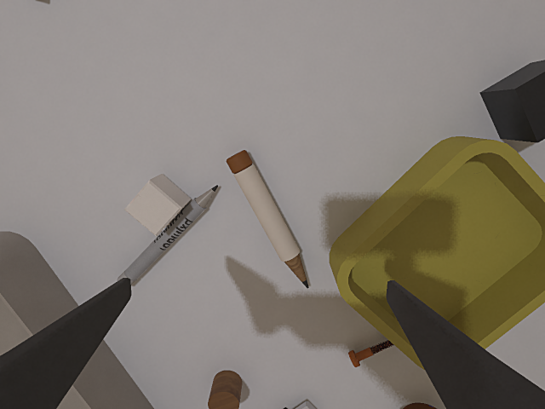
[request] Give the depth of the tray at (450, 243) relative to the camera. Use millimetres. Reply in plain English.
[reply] 234 mm.
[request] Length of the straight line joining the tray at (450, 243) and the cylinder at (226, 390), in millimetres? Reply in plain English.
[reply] Around 186 mm, point to point.
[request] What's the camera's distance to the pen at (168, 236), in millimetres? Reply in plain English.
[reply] It's roughly 228 mm from the lens.
